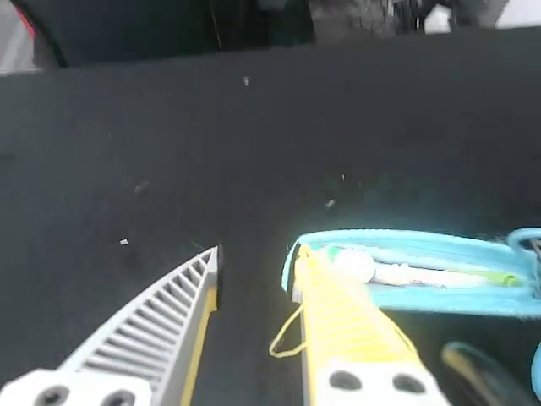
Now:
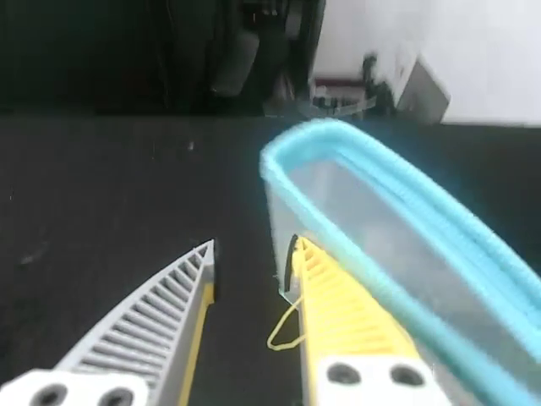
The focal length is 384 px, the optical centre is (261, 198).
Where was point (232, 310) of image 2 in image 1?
[295, 223]
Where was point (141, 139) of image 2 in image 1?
[203, 81]
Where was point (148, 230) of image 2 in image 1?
[222, 164]
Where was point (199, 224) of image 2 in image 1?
[261, 156]
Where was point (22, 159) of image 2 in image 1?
[113, 111]
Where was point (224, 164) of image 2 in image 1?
[276, 98]
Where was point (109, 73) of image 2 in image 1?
[163, 14]
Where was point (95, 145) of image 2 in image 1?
[167, 91]
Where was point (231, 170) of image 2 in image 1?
[283, 103]
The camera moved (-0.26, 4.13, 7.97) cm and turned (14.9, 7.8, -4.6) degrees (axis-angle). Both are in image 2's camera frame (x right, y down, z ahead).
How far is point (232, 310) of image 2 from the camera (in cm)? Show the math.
In image 1: (295, 223)
Lens distortion: small
With the camera's turn undone = (295, 223) rotated by (-14.9, -7.8, 4.6) degrees = (236, 328)
Parallax in y = 328 - 310 = 18 px
Pixels from centre = 328 - 198 = 130 px
Depth = (focal length * move down - pixels from centre * move ahead) / parallax = (384 * 4.13 - 130 * 7.97) / 18 = (1585.92 - 1036.1) / 18 = 549.82 / 18 = 30.5 cm
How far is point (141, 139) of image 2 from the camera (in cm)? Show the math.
In image 1: (203, 81)
Lens distortion: small
With the camera's turn undone = (203, 81) rotated by (-14.9, -7.8, 4.6) degrees = (157, 176)
Parallax in y = 176 - 139 = 37 px
Pixels from centre = 176 - 198 = -22 px
Depth = (focal length * move down - pixels from centre * move ahead) / parallax = (384 * 4.13 - (-22) * 7.97) / 37 = (1585.92 - (-175.34)) / 37 = 1761.26 / 37 = 47.6 cm
